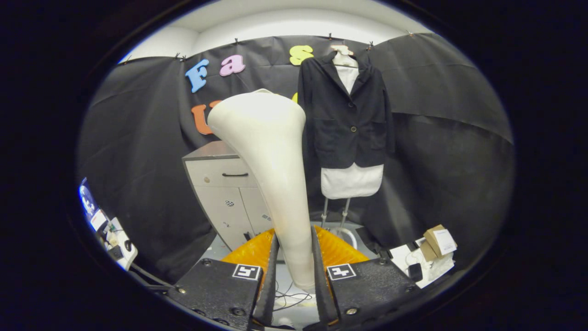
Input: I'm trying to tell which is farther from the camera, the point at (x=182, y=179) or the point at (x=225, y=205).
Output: the point at (x=182, y=179)
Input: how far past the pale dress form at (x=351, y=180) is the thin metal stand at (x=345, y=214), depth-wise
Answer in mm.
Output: approximately 277 millimeters
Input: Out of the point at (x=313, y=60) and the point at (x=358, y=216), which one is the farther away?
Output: the point at (x=358, y=216)
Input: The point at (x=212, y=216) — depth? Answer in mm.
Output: approximately 667 millimeters
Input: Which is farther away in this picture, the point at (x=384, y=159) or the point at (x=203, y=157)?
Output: the point at (x=384, y=159)
